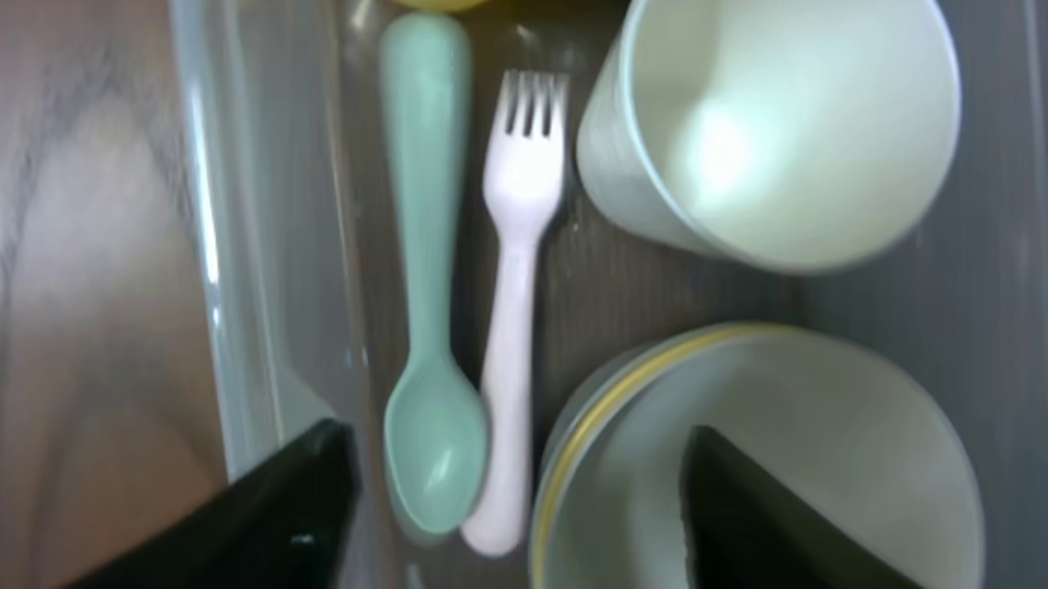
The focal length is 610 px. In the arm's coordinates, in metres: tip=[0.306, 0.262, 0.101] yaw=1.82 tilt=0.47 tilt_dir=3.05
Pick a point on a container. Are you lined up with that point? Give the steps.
Container: pixel (976, 303)
Spot straight below the gripper: (459, 364)
Offset right in the picture ≈ 0.203 m
Offset up in the picture ≈ 0.016 m
Picture right, in the arm's axes = (cos(yaw), sin(yaw)) = (cos(1.82), sin(1.82)) = (-0.247, 0.969)
Picture up, in the arm's axes = (-sin(yaw), cos(yaw)) = (-0.969, -0.247)
Move = offset right · picture right + offset up · picture up = 0.203 · (-0.247, 0.969) + 0.016 · (-0.969, -0.247) = (-0.066, 0.193) m
Target = tip + move = (0.306, 0.262) + (-0.066, 0.193) = (0.240, 0.455) m
Length of the move = √((-0.066)² + 0.193²) = 0.204 m
Lined up (within 0.02 m)? 0.204 ≥ 0.02, so no
